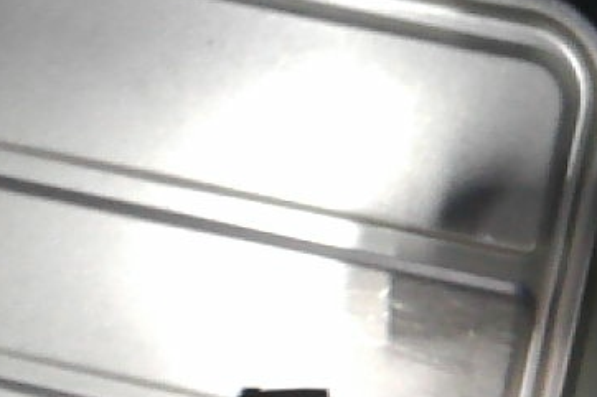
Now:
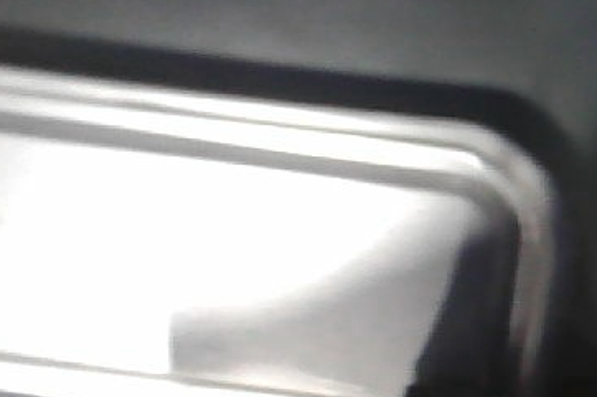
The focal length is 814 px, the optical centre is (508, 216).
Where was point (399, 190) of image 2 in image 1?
[490, 59]
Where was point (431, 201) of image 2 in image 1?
[514, 69]
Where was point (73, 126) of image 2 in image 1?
out of view
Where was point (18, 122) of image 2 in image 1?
out of view
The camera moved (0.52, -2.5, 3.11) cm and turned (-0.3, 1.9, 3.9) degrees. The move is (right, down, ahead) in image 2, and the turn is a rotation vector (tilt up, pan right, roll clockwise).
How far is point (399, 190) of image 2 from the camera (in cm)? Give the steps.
Same point in image 1: (490, 59)
Lens distortion: small
Corrected for the turn = (490, 59) rotated by (0.3, -1.9, -3.9) degrees = (452, 57)
Disparity in y = 57 - 190 = -133 px
Pixels from centre = 57 - 216 = -159 px
Depth = (focal length * move down - pixels from centre * move ahead) / disparity = (814 * (-2.5) - (-159) * 3.11) / (-133) = (-2035 - (-494.49)) / (-133) = -1540.51 / (-133) = 11.6 cm
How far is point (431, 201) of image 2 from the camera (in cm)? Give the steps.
Same point in image 1: (514, 69)
Lens distortion: small
Corrected for the turn = (514, 69) rotated by (0.3, -1.9, -3.9) degrees = (477, 65)
Disparity in y = 65 - 201 = -136 px
Pixels from centre = 65 - 216 = -151 px
Depth = (focal length * move down - pixels from centre * move ahead) / disparity = (814 * (-2.5) - (-151) * 3.11) / (-136) = (-2035 - (-469.61)) / (-136) = -1565.39 / (-136) = 11.5 cm
